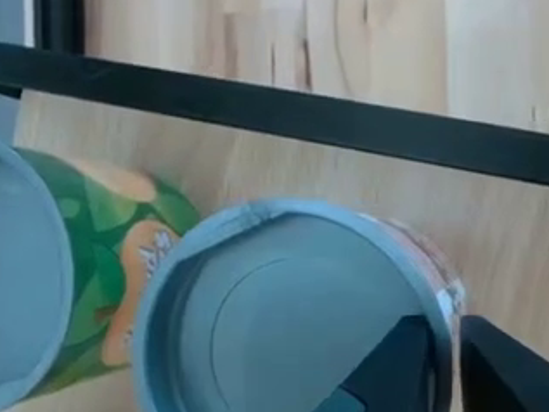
**Question:** camera to the spot at column 220, row 409 distance pls
A rough figure will do.
**Answer:** 12 cm

**Question:** Identify the one closer to the camera: the spot at column 283, row 0 or the spot at column 437, row 241.
**Answer:** The spot at column 437, row 241

**Question:** Depth check: which is nearer the camera, the spot at column 485, row 6 or the spot at column 180, row 52?
**Answer:** The spot at column 485, row 6

**Question:** dist the spot at column 357, row 73 to the spot at column 366, row 11? A rough figure will do.
**Answer:** 3 cm

**Question:** how far is the spot at column 283, row 0 from the spot at column 180, row 52 in real life
A rough figure will do.
**Answer:** 7 cm

